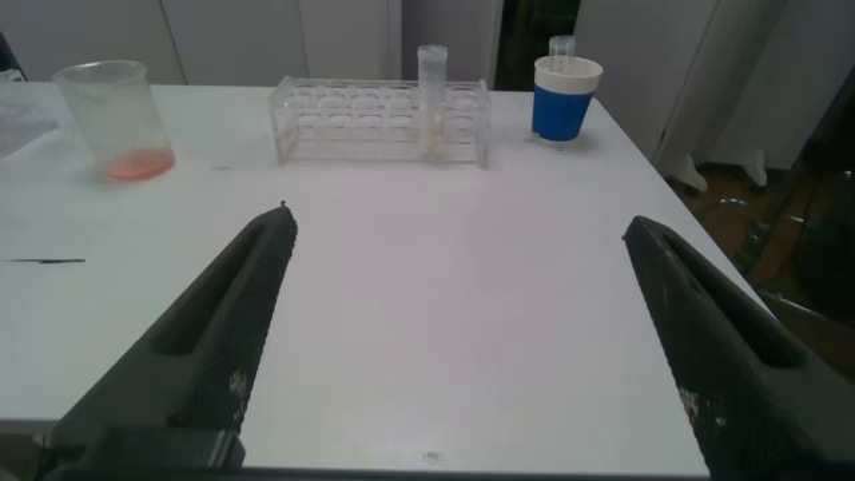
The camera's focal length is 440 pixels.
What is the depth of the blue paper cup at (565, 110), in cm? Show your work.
Real size: about 10.0 cm
Endpoints: (564, 141), (568, 57)
Size in pixels = sqrt((568 - 564)^2 + (141 - 57)^2) = 84 px
Distance from the camera = focal length * real size / size in pixels = 440 * 10.0 / 84 = 52.4 cm
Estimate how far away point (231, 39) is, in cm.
132.3
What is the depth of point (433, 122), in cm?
48.2
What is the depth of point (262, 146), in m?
0.526
